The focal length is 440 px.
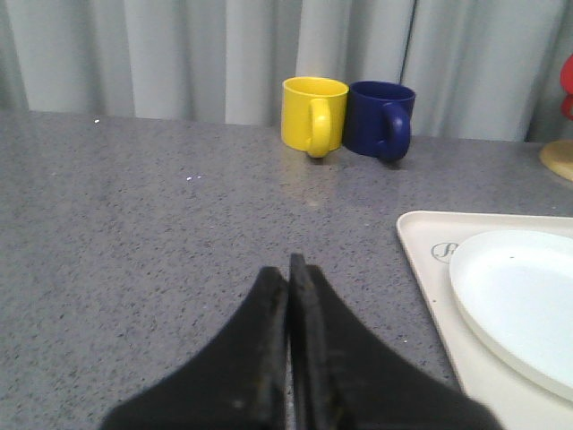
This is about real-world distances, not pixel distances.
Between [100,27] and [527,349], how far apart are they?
2.105 ft

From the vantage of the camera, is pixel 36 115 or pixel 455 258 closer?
pixel 455 258

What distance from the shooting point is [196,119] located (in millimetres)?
689

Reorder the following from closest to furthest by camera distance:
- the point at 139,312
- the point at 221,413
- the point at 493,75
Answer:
1. the point at 221,413
2. the point at 139,312
3. the point at 493,75

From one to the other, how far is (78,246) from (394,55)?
1.529 ft

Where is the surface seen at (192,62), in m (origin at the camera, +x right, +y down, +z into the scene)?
(-0.139, -0.195, 0.647)

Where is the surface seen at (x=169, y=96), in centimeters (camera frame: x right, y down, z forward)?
(-17.5, -14.7, 65.6)

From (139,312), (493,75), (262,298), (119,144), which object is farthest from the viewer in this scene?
(493,75)

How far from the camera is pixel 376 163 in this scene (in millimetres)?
578

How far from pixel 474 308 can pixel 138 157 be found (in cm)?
41.2

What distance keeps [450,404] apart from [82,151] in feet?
1.871

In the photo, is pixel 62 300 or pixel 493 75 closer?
pixel 62 300

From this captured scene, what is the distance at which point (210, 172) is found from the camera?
0.525 metres

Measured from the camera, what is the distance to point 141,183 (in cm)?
49.1

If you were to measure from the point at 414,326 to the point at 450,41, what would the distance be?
44.3cm

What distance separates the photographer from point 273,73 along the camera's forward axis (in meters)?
0.646

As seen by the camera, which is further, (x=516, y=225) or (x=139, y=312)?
(x=516, y=225)

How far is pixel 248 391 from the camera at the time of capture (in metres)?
0.063

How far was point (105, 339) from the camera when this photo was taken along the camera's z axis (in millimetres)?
301

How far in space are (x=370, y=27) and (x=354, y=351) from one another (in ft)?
1.953

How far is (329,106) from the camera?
1.840ft

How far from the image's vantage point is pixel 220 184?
0.498 meters

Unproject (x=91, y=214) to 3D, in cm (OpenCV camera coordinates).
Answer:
(-19.0, 1.9, 43.0)
